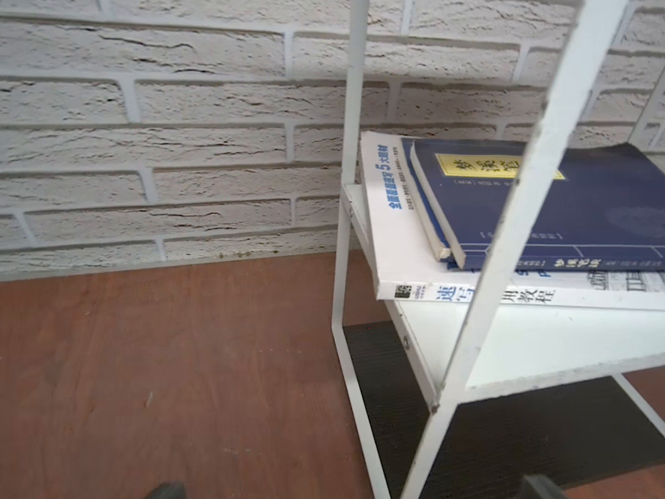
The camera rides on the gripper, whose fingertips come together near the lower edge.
### left or right for the bookshelf at (579, 337)
Format: JSON
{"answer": "right"}

### How far forward along the tool axis does the bookshelf at (579, 337) sit relative to the gripper's fingertips? (Unit: millimetres) Format: JSON
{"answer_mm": 101}

